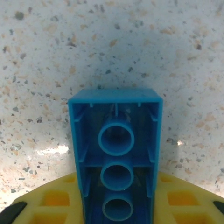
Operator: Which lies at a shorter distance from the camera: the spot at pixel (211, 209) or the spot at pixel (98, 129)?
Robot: the spot at pixel (211, 209)
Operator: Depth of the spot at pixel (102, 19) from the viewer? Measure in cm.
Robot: 7.6 centimetres
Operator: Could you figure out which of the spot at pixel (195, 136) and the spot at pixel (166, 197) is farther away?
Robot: the spot at pixel (195, 136)
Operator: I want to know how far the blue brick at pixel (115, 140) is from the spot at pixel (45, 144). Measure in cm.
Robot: 4.1 centimetres
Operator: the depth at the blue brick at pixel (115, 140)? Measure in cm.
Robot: 7.6 centimetres
